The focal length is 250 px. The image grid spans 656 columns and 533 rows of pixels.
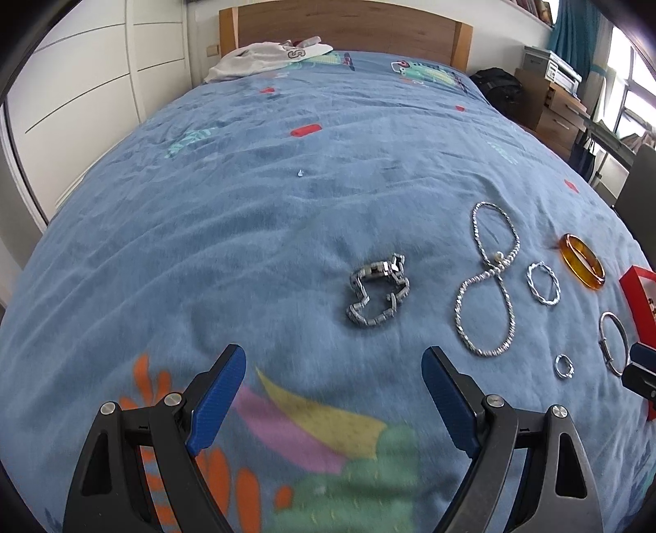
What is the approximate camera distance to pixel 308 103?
38.6 cm

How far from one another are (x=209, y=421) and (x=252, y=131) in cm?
34.5

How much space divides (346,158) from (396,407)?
23.0cm

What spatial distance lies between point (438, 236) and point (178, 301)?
0.19 m

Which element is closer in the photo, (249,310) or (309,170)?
(249,310)

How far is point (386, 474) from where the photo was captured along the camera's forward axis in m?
0.09

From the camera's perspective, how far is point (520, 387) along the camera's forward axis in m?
0.11

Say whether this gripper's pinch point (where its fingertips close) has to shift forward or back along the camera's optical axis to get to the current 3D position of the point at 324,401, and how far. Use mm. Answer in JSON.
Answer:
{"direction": "back", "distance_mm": 19}

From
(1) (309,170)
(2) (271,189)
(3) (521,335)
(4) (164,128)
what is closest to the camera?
(3) (521,335)

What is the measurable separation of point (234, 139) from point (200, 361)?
0.944 ft

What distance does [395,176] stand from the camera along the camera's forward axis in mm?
224

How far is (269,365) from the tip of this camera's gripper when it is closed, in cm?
3.5

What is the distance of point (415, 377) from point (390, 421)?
0.03m

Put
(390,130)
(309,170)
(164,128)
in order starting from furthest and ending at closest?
(164,128), (390,130), (309,170)

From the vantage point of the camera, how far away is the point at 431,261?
0.16 metres

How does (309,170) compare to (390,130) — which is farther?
(390,130)

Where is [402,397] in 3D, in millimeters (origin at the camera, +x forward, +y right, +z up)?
(114, 35, -59)

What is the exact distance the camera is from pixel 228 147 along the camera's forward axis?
0.26 meters

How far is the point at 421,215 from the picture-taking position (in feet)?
0.62

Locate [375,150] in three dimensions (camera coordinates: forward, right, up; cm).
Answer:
(25.9, 4.9, 14.7)

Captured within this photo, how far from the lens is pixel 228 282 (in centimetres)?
14.6

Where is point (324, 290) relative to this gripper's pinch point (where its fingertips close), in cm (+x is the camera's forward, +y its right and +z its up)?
(1.7, -0.5, 2.8)

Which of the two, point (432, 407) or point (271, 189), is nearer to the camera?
point (432, 407)

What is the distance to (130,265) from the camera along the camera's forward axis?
0.495 ft

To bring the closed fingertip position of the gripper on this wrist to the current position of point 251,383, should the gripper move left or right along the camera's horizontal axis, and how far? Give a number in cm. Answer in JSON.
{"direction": "left", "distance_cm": 4.1}

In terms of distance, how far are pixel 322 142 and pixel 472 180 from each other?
17.8 cm

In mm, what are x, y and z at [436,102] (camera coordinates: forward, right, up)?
(520, 281, 480)
